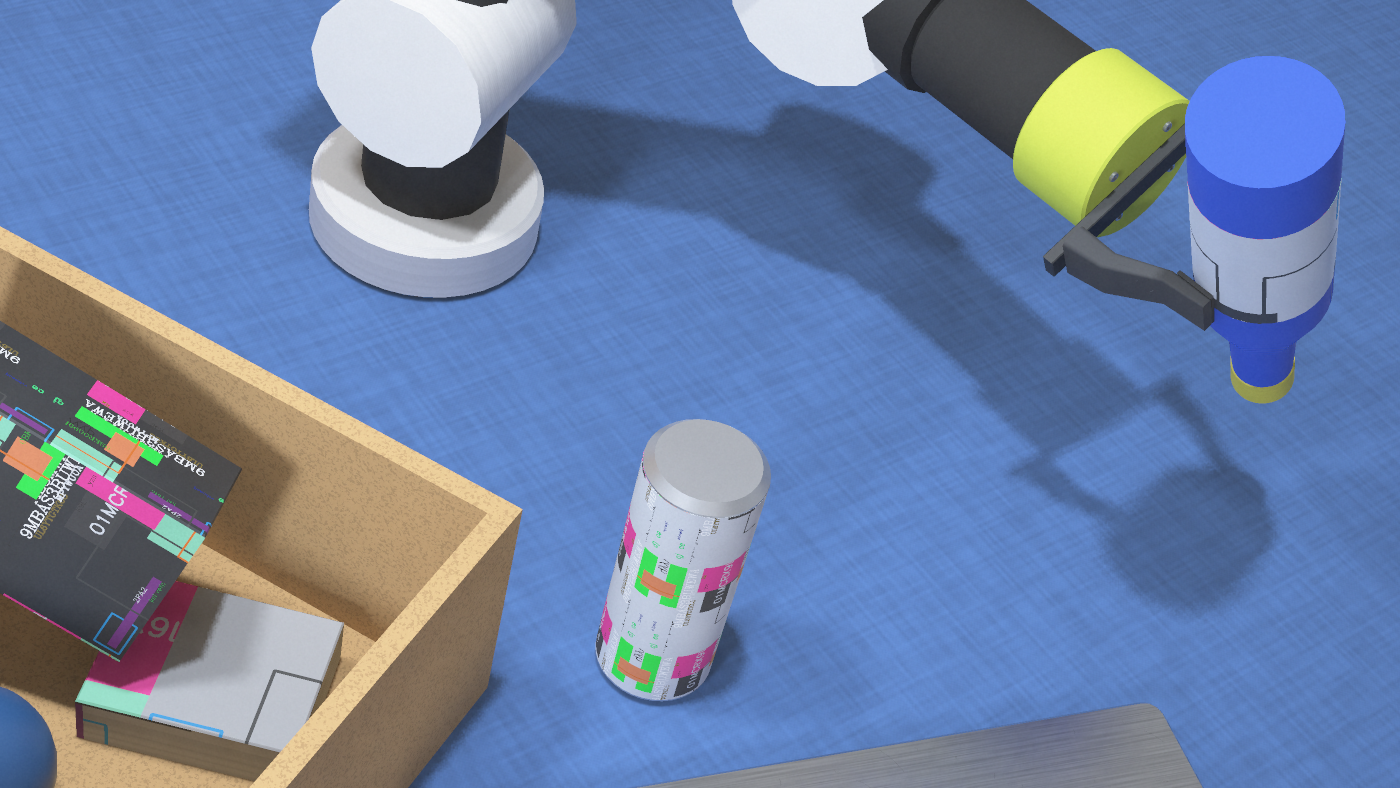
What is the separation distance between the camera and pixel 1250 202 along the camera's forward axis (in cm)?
78.3

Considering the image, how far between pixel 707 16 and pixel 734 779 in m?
0.574

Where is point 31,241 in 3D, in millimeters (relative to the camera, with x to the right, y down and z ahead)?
(-337, -77, 1021)

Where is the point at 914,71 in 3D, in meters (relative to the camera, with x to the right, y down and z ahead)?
(0.102, -0.154, 0.964)

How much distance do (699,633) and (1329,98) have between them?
0.335m

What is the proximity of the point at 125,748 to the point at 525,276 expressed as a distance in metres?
0.353

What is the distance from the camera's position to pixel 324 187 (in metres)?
1.039

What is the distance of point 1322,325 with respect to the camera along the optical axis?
1.174 m

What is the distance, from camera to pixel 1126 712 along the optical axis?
92.9 cm

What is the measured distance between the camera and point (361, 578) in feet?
2.833

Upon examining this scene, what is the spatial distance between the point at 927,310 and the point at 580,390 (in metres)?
0.213

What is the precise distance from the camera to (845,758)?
881 millimetres

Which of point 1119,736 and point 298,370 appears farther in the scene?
point 298,370

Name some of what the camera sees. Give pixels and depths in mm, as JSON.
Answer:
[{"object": "can", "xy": [681, 557], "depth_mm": 823}, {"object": "bottle", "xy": [1265, 210], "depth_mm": 786}]

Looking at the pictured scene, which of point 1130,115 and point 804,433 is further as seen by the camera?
point 804,433

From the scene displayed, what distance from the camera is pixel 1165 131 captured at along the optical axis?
2.966 ft

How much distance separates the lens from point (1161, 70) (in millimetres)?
1329

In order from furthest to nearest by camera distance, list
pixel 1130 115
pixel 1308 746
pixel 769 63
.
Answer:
pixel 769 63, pixel 1308 746, pixel 1130 115
